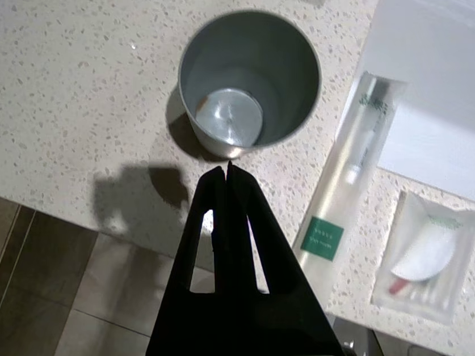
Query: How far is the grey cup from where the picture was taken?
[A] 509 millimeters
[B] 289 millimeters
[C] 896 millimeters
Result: [B]
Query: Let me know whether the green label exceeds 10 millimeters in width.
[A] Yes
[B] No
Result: [A]
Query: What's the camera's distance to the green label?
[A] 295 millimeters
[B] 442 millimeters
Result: [A]
